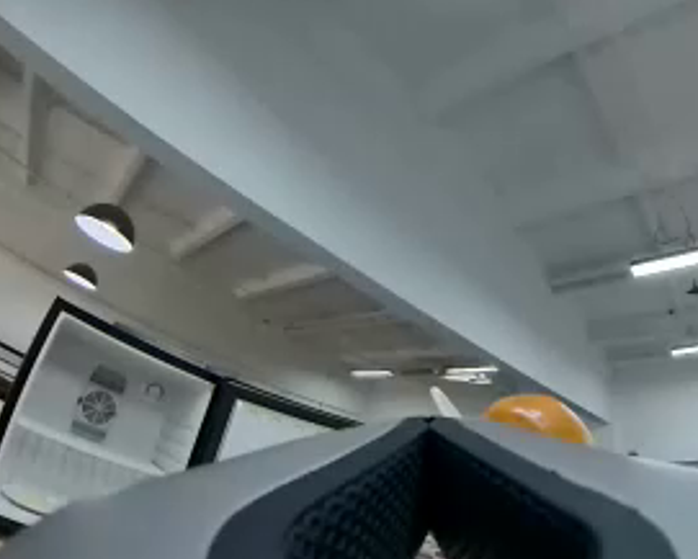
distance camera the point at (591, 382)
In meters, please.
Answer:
Roughly 4.817 m.
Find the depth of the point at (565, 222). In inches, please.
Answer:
Roughly 140.9 in.
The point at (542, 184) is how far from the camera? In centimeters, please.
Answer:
Roughly 329.4 cm.
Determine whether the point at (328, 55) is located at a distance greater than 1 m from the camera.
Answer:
Yes.
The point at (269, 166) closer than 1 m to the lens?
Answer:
No.
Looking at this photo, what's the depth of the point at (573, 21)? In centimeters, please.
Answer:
Roughly 195.5 cm.
